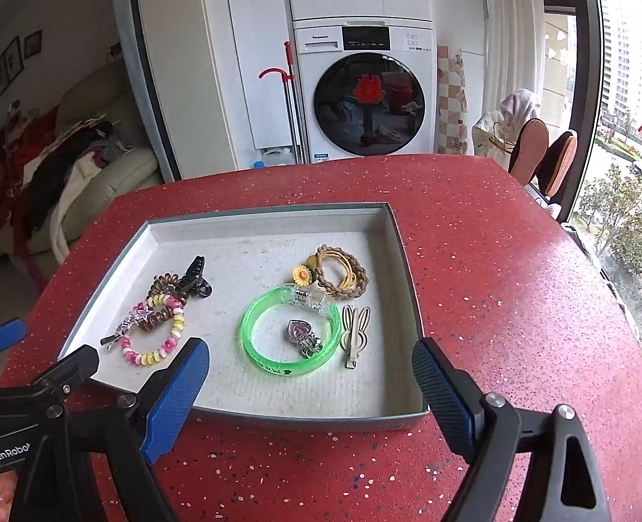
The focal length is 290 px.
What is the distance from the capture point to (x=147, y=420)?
0.059 meters

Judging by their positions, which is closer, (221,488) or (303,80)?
(221,488)

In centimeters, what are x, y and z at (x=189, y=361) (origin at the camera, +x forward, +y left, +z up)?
(9.1, 4.7, -3.6)

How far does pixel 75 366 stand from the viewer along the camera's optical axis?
10.5 centimetres

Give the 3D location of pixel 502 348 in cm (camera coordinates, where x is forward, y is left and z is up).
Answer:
(18.6, -14.6, -6.9)

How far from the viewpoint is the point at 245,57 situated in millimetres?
992

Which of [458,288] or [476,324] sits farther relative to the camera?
[458,288]

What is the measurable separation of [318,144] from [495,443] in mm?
1334

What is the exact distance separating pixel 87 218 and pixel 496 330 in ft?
3.753

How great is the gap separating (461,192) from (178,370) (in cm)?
39.8

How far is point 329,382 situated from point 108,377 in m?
0.194

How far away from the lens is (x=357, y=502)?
122 mm

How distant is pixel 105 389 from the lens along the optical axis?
0.165 metres

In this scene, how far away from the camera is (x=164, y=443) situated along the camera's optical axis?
61mm

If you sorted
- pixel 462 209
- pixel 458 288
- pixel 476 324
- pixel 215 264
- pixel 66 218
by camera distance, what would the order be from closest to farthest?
pixel 476 324
pixel 458 288
pixel 215 264
pixel 462 209
pixel 66 218

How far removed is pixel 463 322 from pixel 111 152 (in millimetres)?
1294

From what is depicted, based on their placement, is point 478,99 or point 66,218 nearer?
point 66,218

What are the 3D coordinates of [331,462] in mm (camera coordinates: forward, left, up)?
(143, -8, -123)

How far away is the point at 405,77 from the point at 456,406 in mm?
1290

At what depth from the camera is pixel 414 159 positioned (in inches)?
17.68

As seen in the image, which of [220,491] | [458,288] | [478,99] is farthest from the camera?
[478,99]

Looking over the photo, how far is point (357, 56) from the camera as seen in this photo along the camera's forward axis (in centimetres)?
95.8

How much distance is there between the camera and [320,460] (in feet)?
0.475
